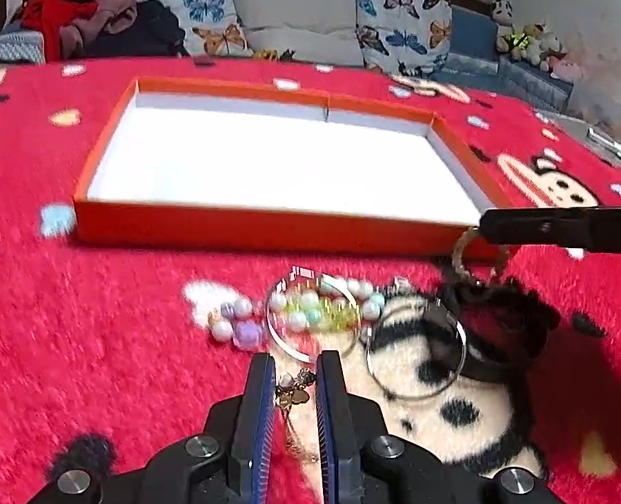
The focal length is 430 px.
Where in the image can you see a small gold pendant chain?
[294, 396]

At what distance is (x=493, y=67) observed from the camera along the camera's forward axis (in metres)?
2.186

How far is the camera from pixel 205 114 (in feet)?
1.200

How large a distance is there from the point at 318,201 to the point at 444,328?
12.4cm

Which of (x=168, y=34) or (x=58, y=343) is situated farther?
(x=168, y=34)

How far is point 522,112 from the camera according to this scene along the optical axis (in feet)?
2.055

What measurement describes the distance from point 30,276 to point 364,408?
0.195 m

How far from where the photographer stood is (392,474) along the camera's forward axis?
7.3 cm

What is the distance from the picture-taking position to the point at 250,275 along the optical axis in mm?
232

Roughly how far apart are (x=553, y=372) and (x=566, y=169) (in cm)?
37.2

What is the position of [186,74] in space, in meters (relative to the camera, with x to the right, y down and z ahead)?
(-0.144, -0.209, 0.451)

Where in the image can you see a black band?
(505, 360)

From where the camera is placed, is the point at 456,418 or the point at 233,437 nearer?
the point at 233,437

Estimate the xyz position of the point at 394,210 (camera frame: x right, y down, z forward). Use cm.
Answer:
(6.2, -3.0, 30.9)

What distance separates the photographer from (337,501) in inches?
2.71

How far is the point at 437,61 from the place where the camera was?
197.5cm

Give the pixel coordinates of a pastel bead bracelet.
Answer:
(297,311)

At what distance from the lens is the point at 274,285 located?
0.222m

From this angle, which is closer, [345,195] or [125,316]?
[125,316]

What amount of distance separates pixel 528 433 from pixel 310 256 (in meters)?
0.161

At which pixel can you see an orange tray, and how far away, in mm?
(268,227), 237 mm
